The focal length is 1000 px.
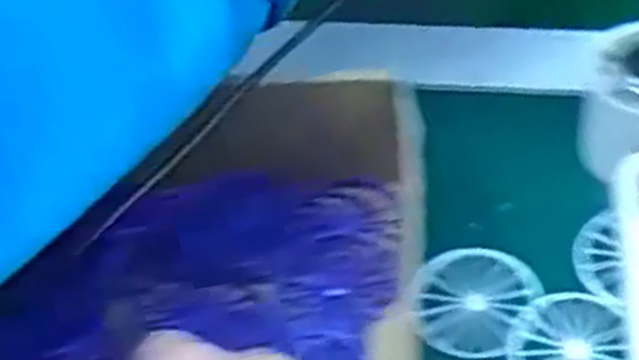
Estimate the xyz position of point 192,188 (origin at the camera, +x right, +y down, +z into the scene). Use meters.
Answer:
(-0.053, 0.003, 0.427)

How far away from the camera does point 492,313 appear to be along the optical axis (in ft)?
1.30

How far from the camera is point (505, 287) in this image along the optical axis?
406 mm

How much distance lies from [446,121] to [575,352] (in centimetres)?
13.5

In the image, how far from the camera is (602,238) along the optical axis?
0.41m

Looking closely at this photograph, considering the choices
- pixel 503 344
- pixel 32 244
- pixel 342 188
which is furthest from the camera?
pixel 342 188

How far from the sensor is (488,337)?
39.2 centimetres

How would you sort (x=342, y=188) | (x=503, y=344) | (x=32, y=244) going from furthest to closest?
(x=342, y=188) > (x=503, y=344) > (x=32, y=244)

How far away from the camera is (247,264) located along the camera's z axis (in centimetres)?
41.9

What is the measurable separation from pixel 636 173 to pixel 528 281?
0.206 ft

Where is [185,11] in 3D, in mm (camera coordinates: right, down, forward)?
(-45, -57, 345)

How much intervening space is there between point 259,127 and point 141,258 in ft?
0.24

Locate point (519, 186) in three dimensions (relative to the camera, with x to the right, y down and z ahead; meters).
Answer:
(0.088, 0.003, 0.437)

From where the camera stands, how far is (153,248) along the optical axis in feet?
1.37

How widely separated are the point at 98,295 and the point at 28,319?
0.03 metres

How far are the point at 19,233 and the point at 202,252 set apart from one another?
0.366ft

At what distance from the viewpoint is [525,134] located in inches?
17.95

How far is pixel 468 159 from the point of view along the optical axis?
0.45 meters

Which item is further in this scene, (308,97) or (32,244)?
(308,97)

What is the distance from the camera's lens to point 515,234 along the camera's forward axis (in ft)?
1.39

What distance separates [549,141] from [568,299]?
8.7 cm

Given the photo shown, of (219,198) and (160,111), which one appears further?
(219,198)

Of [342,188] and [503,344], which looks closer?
[503,344]
